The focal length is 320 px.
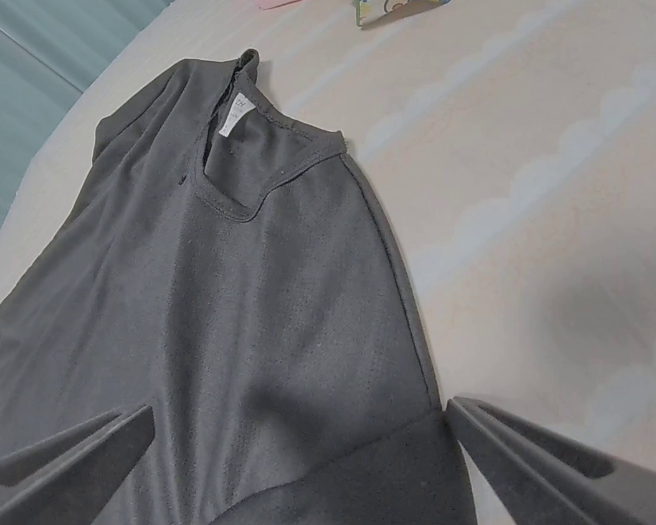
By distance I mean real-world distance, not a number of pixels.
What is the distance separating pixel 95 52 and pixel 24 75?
0.385m

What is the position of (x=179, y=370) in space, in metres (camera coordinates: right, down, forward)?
(-0.073, 0.055, 0.147)

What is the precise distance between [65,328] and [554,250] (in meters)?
0.341

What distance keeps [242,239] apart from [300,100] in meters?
0.112

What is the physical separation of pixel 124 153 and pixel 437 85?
1.031ft

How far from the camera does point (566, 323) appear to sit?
94 millimetres

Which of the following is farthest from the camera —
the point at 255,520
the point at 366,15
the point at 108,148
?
the point at 108,148

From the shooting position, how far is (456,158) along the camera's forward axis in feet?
0.448

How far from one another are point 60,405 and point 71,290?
110 mm

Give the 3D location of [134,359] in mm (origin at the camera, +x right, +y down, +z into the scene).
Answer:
(-116, 60, 171)

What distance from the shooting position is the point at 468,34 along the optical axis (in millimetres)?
163

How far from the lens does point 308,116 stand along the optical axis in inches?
7.70

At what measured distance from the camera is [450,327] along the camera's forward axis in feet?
0.365

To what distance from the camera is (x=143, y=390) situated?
157 millimetres

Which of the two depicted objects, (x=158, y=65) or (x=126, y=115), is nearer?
(x=126, y=115)

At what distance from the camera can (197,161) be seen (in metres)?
0.216

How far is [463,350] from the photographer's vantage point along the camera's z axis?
106mm

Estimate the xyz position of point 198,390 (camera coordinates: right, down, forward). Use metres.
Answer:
(-0.060, 0.061, 0.141)

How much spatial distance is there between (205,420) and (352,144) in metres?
0.156

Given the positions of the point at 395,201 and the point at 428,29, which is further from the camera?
the point at 428,29

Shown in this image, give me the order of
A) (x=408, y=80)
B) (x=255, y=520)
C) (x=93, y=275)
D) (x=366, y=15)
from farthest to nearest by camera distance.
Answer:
(x=93, y=275) > (x=366, y=15) > (x=408, y=80) > (x=255, y=520)

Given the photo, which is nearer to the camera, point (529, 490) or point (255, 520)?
point (529, 490)

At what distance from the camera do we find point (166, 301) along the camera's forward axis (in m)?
0.162
